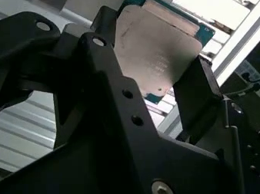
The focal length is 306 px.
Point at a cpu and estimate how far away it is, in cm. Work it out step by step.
Location: (158, 48)
Opposite edges: (117, 17), (185, 71)
Apparent span = √((185 − 117)² + (71 − 17)²) = 87 px
True span ≈ 4.4 cm
Depth = focal length × true span / apparent span = 306 × 4.4 / 87 = 15.5 cm
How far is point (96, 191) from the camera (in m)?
0.067
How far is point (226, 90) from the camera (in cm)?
140.2
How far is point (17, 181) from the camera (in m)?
0.061
